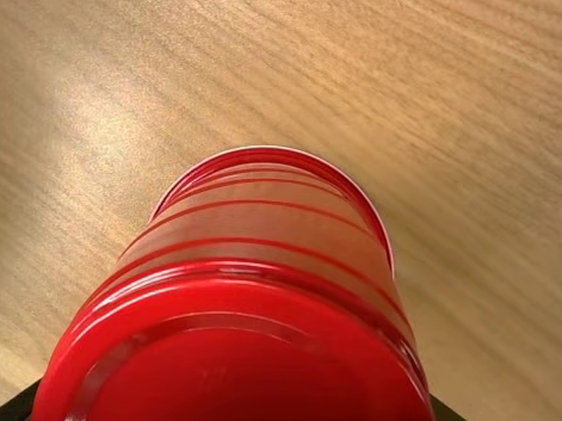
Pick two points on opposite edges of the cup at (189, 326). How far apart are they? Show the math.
True size ≈ 5.4 cm
Opposite edges: (69, 326), (409, 326)
Size in pixels = 409 − 69 = 340 px
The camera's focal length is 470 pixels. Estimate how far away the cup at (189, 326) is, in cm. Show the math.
Distance from the camera = focal length × true size ÷ size in pixels = 470 × 5.4 ÷ 340 = 7.5 cm
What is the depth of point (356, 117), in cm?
16.8
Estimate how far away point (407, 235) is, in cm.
17.3
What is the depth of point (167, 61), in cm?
17.1
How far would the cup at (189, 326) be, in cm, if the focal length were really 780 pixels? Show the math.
Distance from the camera = focal length × true size ÷ size in pixels = 780 × 5.4 ÷ 340 = 12.4 cm
